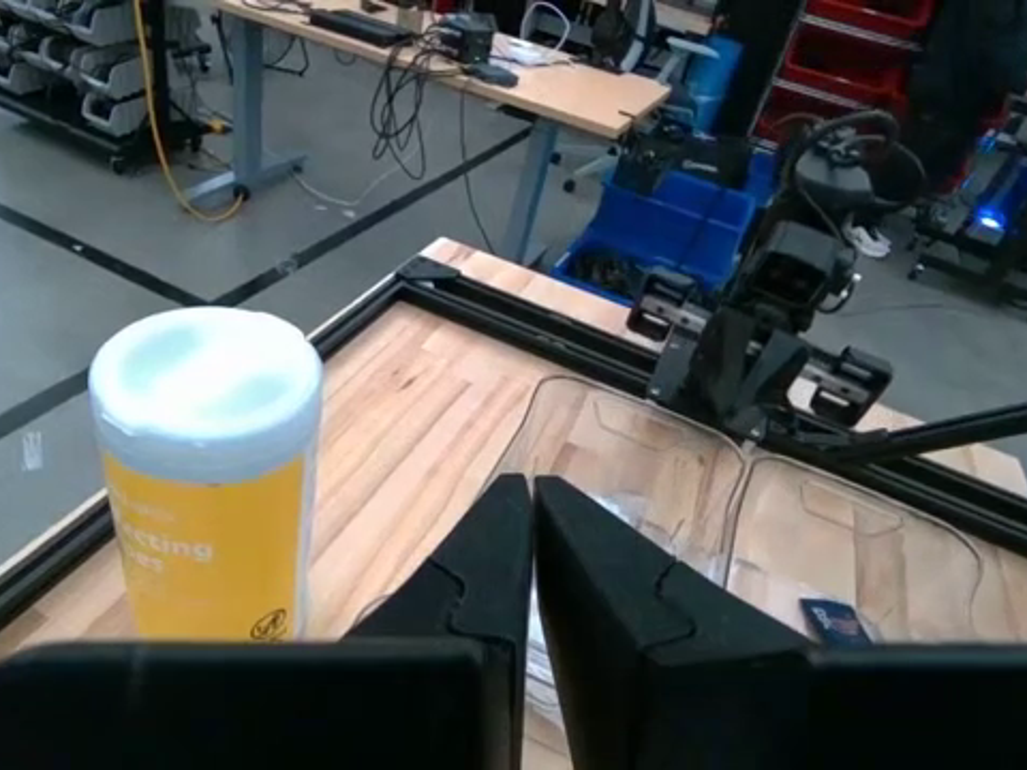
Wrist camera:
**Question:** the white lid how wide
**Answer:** around 10.0cm

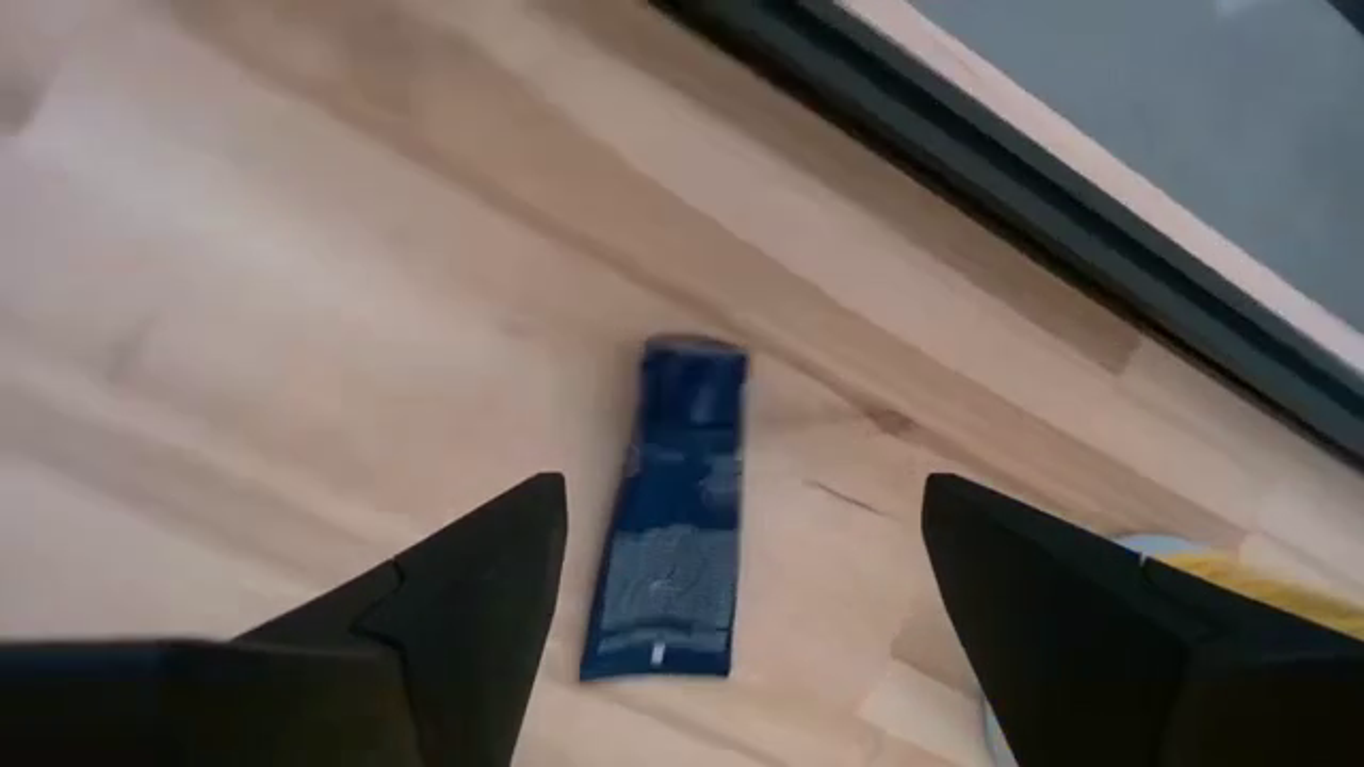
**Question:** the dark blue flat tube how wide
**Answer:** around 3.3cm

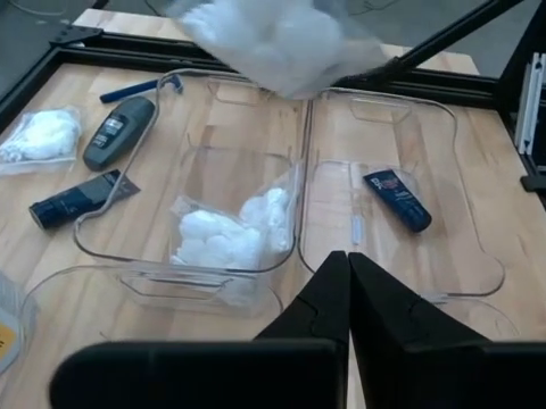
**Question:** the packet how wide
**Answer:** around 9.0cm

